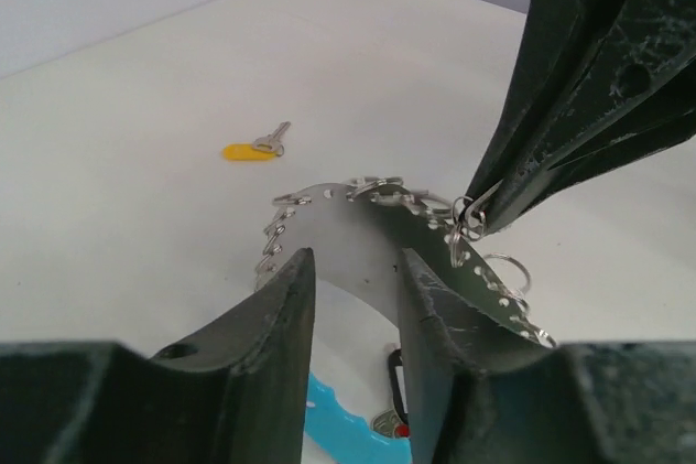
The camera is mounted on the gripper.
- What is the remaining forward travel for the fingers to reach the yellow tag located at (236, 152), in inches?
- It's 8.7 in.
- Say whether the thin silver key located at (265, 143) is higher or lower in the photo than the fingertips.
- The thin silver key located at (265, 143) is higher in the photo.
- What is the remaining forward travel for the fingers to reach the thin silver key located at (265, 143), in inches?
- It's 9.2 in.
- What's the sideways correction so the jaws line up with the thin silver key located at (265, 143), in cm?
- For the thin silver key located at (265, 143): 8.3 cm to the left.
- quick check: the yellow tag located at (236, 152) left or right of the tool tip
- Left, that's it.
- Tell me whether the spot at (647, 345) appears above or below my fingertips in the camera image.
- The spot at (647, 345) appears below the fingertips in the camera image.
